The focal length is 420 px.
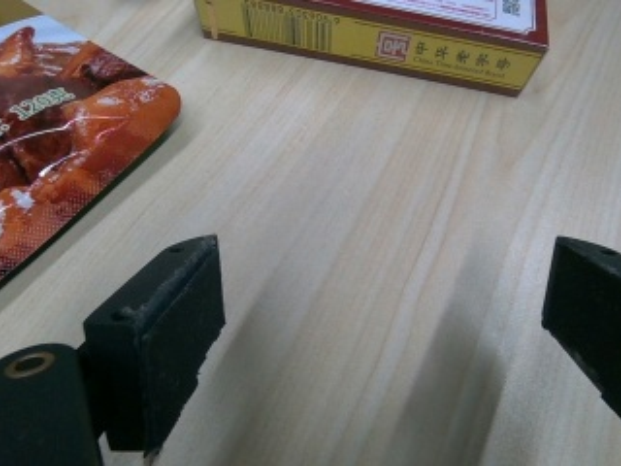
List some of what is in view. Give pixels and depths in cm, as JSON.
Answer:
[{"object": "box", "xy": [392, 30], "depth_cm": 14.1}]

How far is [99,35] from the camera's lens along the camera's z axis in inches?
6.40

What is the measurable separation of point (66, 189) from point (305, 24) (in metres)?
0.093

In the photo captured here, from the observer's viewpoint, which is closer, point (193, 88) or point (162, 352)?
point (162, 352)

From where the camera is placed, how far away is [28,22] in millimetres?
159

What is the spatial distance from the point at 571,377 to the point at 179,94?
14.7 cm

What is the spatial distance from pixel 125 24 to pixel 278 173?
0.089m

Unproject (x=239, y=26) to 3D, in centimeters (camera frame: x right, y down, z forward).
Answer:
(-2.5, -7.5, 15.5)

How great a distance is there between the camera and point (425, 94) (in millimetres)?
152

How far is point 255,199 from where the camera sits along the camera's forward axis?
134 millimetres

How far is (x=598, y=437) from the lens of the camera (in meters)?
0.102

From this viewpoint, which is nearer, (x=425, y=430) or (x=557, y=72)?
(x=425, y=430)

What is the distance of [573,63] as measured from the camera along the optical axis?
6.31 inches

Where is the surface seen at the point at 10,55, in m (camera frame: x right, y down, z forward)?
(-0.099, -0.059, 0.149)

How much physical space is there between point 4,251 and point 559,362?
15.4 cm

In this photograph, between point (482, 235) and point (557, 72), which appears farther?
point (557, 72)

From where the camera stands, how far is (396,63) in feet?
0.498

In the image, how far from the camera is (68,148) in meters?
0.132
